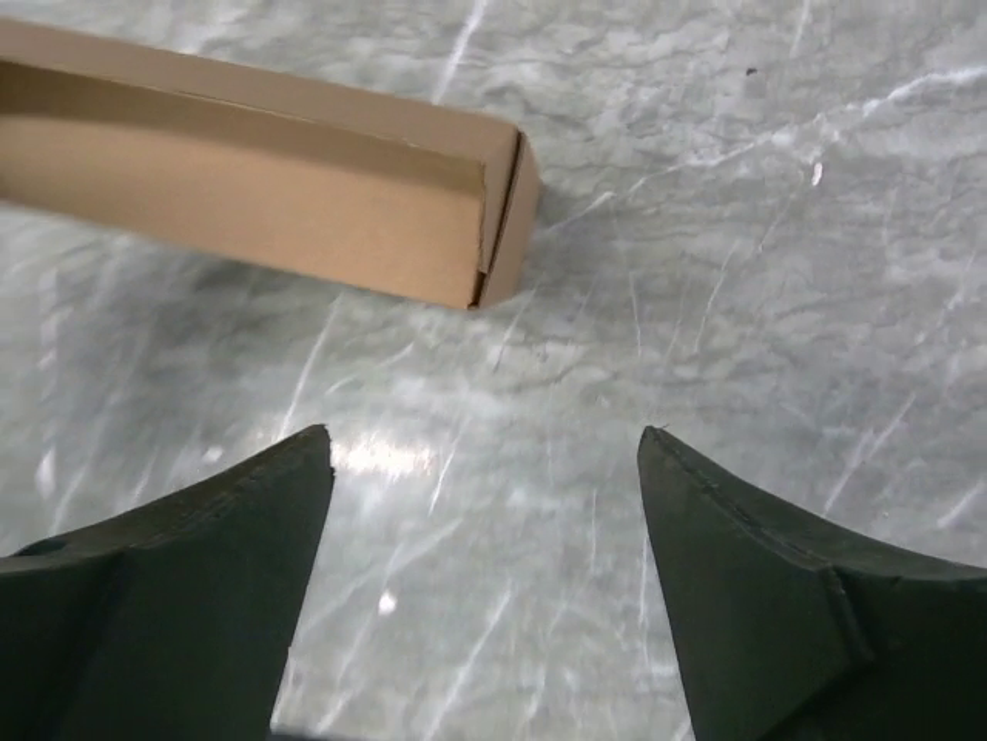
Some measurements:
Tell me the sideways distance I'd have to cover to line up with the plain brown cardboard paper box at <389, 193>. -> 2.8 centimeters left.
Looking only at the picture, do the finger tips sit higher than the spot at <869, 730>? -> Yes.
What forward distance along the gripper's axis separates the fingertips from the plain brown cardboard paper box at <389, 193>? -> Approximately 6.7 centimeters.
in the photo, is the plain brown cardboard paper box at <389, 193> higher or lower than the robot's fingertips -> Higher.
